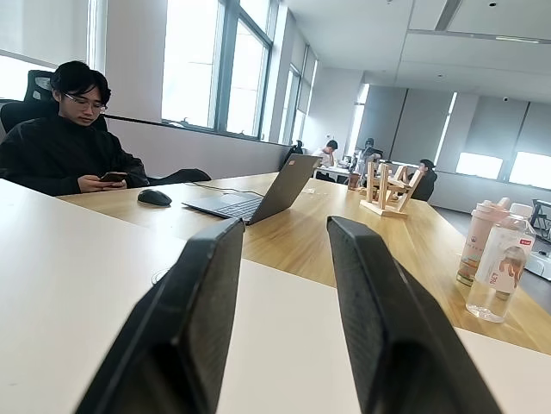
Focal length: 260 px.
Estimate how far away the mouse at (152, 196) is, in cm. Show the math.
Physical span ≈ 9.1 cm
Opposite edges: (140, 194), (171, 201)
Apparent span = sqrt((171 - 140)^2 + (201 - 194)^2) = 32 px
Distance = focal length * physical span / apparent span = 260 * 9.1 / 32 = 73.9 cm
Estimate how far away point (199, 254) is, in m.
0.068
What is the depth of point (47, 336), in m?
0.234
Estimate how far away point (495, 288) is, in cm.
40.8
